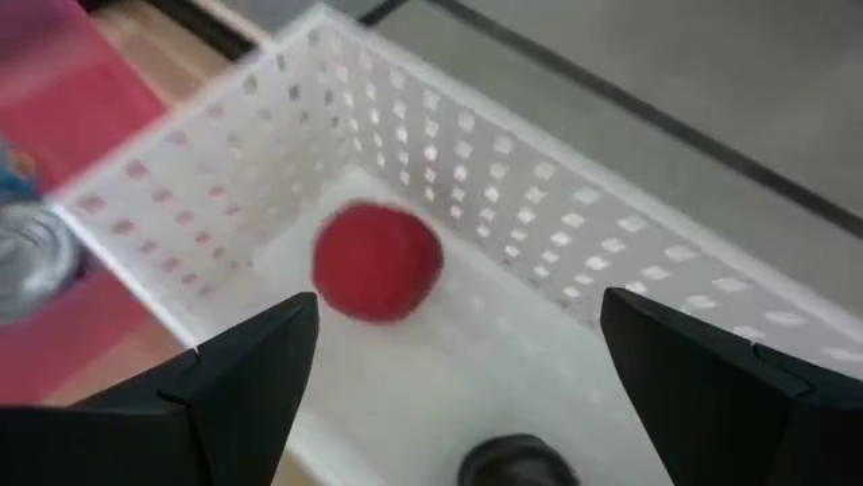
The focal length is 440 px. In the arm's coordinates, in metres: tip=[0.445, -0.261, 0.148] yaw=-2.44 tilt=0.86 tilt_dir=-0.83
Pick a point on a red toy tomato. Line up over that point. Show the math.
Red toy tomato: pixel (379, 254)
Spot straight below the gripper: (460, 405)
Offset right in the image ≈ -0.038 m
Offset up in the image ≈ 0.058 m
Image right, in the arm's axes = (cos(yaw), sin(yaw)) = (cos(-2.44), sin(-2.44)) = (-0.764, -0.645)
Image up, in the arm's axes = (-sin(yaw), cos(yaw)) = (0.645, -0.764)
Move = offset right × image right + offset up × image up = -0.038 × (-0.764, -0.645) + 0.058 × (0.645, -0.764) = (0.066, -0.020) m
New position = tip + move = (0.445, -0.261) + (0.066, -0.020) = (0.511, -0.281) m
Distance to move = √(0.066² + (-0.020)²) = 0.069 m
Lined up already (within 0.02 m)? 0.069 ≥ 0.02, so no
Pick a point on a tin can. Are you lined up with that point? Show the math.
Tin can: pixel (41, 247)
Spot straight below the gripper: (460, 405)
Offset right in the image ≈ -0.239 m
Offset up in the image ≈ 0.080 m
Image right, in the arm's axes = (cos(yaw), sin(yaw)) = (cos(-2.44), sin(-2.44)) = (-0.764, -0.645)
Image up, in the arm's axes = (-sin(yaw), cos(yaw)) = (0.645, -0.764)
Move = offset right × image right + offset up × image up = -0.239 × (-0.764, -0.645) + 0.080 × (0.645, -0.764) = (0.234, 0.093) m
New position = tip + move = (0.445, -0.261) + (0.234, 0.093) = (0.679, -0.168) m
Distance to move = √(0.234² + 0.093²) = 0.252 m
Lined up (within 0.02 m)? 0.252 ≥ 0.02, so no
